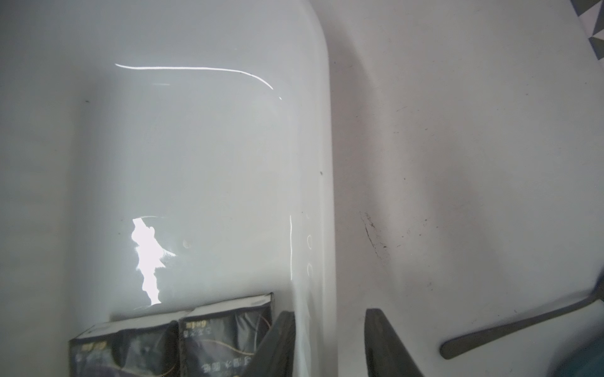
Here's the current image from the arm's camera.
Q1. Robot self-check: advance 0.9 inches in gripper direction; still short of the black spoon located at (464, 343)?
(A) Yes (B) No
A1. (A)

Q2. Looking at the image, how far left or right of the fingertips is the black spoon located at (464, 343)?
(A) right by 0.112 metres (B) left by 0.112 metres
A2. (A)

